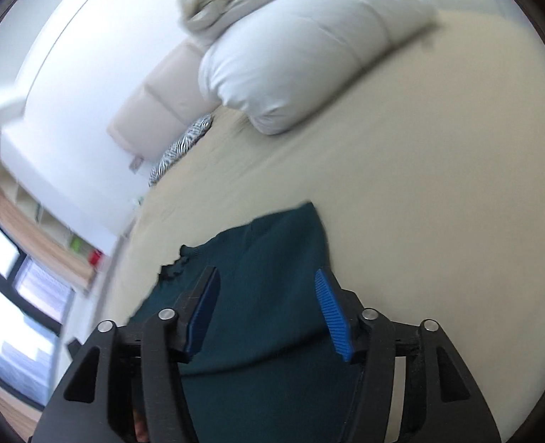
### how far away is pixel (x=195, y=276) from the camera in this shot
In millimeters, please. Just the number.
338

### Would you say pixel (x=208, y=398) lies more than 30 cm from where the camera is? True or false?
False.

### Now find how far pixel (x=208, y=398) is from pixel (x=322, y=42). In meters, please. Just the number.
0.582

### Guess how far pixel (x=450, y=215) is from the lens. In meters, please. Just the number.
0.151

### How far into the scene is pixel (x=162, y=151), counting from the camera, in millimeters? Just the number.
1535

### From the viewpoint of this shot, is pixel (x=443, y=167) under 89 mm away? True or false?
False.

